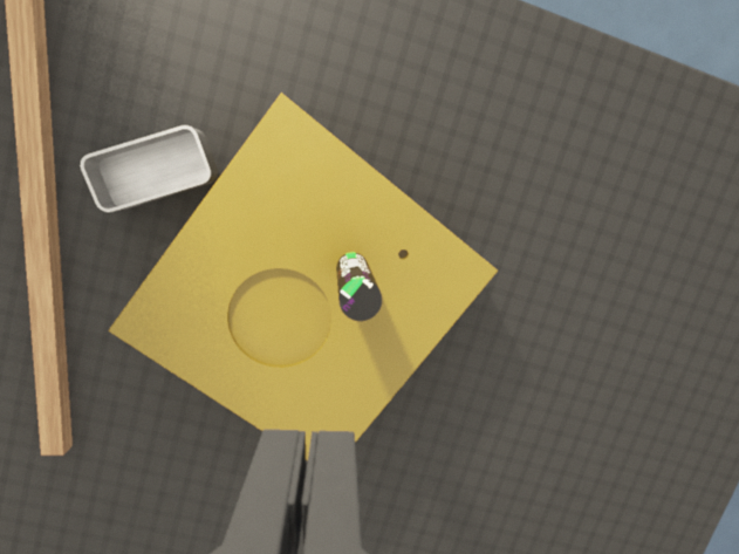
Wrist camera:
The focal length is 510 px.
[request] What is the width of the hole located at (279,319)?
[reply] 52 millimeters
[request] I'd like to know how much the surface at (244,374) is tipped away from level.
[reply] 0 degrees
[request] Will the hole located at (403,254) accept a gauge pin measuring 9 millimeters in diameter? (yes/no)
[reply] No
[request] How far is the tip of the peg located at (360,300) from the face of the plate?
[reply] 67 millimeters
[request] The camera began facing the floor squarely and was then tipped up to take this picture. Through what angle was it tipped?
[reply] 12 degrees
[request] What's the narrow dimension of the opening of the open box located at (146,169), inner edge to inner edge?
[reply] 28 millimeters
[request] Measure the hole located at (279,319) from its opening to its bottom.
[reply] 3 millimeters
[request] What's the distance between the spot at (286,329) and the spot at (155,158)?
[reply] 125 millimeters
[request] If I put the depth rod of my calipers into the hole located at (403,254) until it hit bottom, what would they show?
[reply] 5 millimeters
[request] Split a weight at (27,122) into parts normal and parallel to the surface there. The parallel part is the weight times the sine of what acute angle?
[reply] 0 degrees
